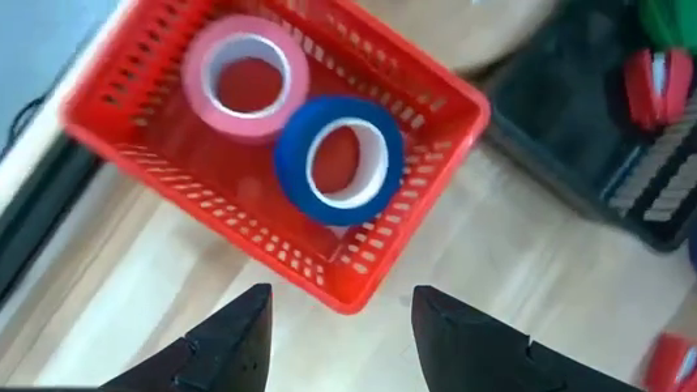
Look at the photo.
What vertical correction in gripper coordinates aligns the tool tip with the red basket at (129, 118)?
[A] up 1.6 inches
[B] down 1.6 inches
A
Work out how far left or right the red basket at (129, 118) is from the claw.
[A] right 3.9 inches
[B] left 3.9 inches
B
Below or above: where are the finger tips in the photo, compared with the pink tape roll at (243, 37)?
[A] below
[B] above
A
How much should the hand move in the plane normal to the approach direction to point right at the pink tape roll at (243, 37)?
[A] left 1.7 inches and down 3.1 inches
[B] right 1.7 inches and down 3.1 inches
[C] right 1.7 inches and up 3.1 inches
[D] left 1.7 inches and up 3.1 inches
D
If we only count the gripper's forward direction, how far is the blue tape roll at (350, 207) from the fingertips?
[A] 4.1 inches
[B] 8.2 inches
A
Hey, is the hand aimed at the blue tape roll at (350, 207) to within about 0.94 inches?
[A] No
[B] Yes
B
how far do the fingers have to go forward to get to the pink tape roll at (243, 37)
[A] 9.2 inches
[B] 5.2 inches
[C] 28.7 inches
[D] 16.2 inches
B
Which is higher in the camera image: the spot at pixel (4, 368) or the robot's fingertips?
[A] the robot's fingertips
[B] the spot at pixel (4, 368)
A
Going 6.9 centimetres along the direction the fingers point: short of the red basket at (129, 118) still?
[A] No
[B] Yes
B
